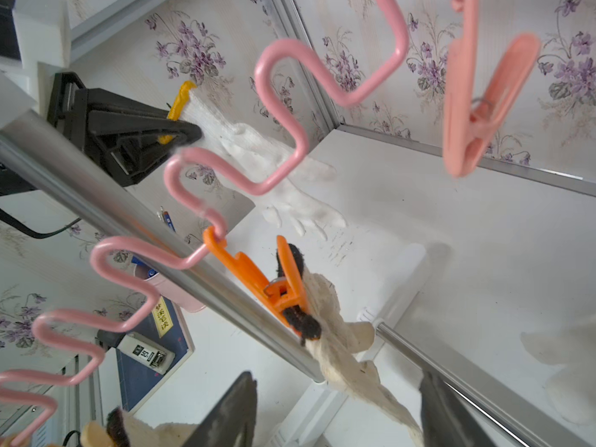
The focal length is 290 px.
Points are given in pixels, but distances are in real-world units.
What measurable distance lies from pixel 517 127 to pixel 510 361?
345mm

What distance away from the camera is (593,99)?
1.085 feet

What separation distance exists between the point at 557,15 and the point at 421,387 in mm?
461

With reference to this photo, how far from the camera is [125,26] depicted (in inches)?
19.90

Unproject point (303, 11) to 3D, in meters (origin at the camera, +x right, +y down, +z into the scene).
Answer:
(0.015, -0.423, 0.614)

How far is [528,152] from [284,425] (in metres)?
0.52

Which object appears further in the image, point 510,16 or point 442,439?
point 510,16

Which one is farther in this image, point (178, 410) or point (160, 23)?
point (160, 23)

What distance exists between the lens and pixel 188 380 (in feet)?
1.57

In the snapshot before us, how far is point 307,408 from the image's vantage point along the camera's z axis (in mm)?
328

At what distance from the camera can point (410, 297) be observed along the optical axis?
0.37m

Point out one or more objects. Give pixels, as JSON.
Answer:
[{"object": "orange clip", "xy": [251, 272]}, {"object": "pink clip", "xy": [483, 102]}]

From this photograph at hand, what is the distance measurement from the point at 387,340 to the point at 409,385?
0.181 ft

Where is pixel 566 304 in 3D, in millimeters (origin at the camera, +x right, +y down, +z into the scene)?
(299, 85, 283)

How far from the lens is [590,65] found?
0.32 meters

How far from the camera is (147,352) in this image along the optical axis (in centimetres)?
50.0

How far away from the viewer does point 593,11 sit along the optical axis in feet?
0.94

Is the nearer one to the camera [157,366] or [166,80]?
[157,366]
